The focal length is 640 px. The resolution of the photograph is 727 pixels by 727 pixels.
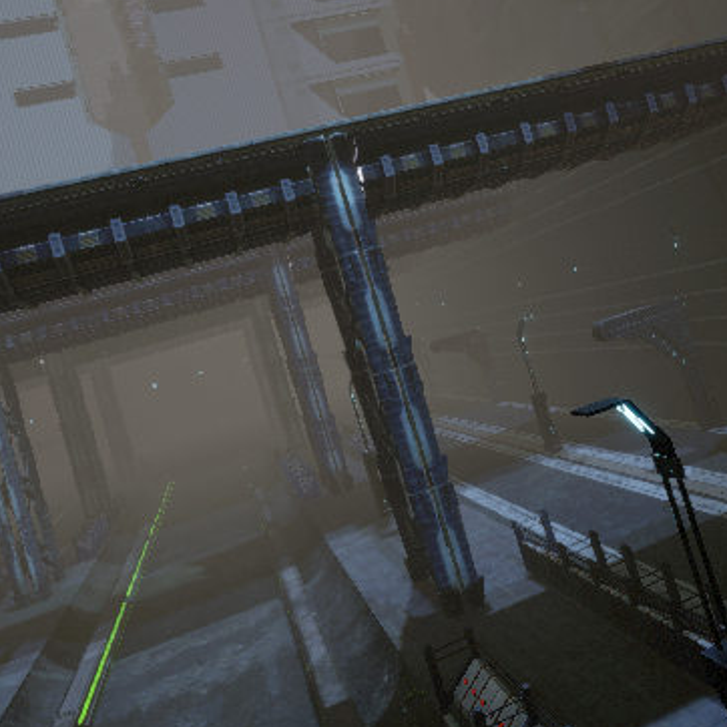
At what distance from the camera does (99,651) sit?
21.8m

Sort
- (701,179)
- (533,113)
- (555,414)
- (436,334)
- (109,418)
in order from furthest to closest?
(109,418), (436,334), (555,414), (701,179), (533,113)

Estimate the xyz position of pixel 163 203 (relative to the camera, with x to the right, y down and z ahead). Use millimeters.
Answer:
(-4672, -3768, 14574)

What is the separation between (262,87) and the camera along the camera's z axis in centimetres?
5470

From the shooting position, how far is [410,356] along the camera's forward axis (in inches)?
623

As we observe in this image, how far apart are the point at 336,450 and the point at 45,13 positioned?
4671 cm

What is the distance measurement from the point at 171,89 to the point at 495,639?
171 ft

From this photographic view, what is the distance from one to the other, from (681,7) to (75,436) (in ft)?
154

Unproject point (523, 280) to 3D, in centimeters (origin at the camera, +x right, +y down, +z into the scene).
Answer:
(865, -467, 3477)

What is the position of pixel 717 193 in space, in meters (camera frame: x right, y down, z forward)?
(11.63, -5.65, 20.81)

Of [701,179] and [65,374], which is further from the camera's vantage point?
[65,374]

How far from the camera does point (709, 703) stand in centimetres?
1099

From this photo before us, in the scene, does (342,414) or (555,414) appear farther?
(342,414)

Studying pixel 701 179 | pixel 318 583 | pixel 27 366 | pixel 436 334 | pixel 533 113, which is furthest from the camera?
pixel 436 334

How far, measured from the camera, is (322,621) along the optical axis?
20.6 m

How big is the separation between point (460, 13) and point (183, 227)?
182ft

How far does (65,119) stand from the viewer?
2012 inches

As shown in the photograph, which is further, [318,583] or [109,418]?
[109,418]

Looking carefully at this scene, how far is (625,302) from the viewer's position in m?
27.2

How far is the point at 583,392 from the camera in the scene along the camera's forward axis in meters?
32.8

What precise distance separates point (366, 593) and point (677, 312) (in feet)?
48.7

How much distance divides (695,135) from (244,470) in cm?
4019

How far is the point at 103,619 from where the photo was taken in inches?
973
